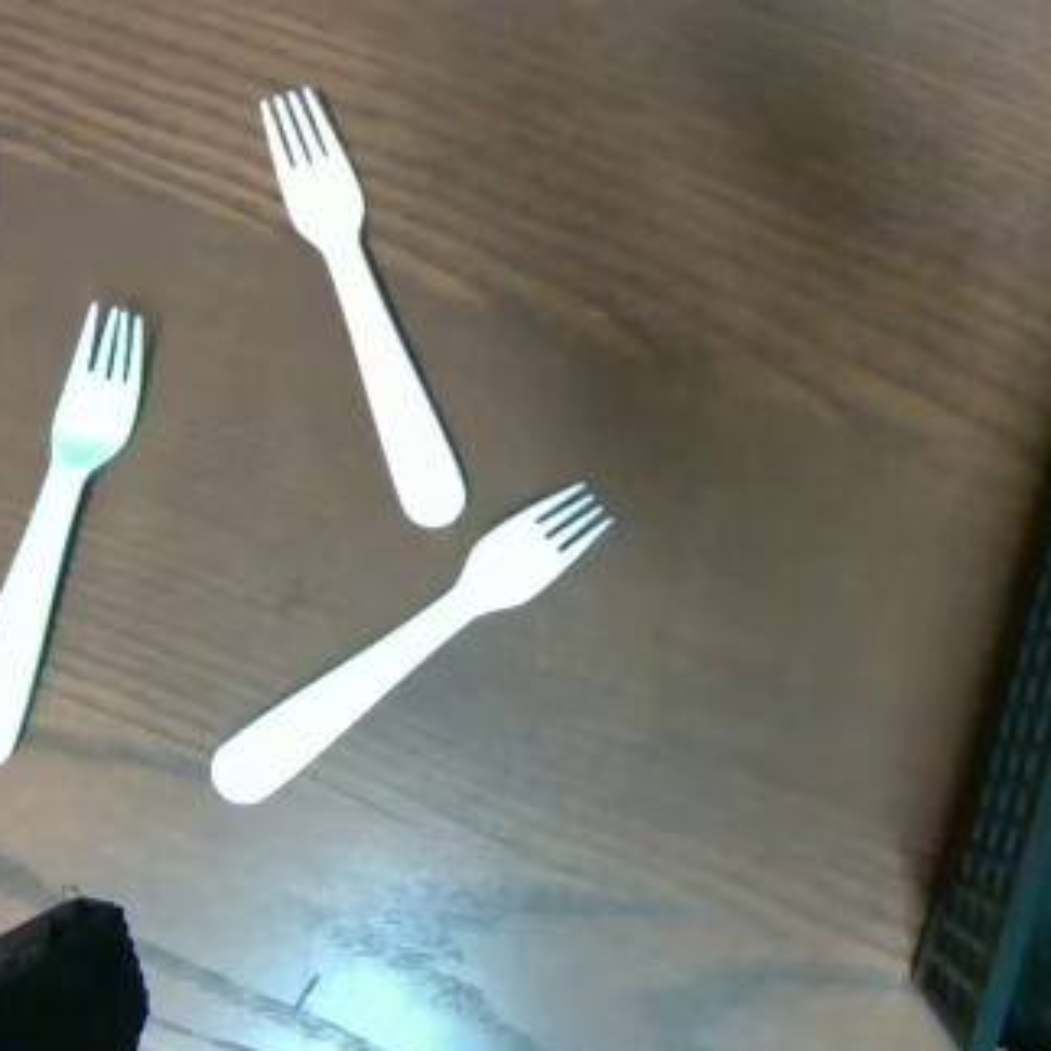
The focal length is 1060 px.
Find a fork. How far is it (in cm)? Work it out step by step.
Location: (532, 548)
Endpoints: (222, 795), (593, 499)
Apparent size = √((593 − 222)² + (795 − 499)²) = 475 px
Physical size ≈ 16.2 cm
Distance = focal length × physical size ÷ apparent size = 1060 × 16.2 ÷ 475 = 36.2 cm
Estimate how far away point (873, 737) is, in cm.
37.3
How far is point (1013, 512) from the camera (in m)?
0.38
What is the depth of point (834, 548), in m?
0.38
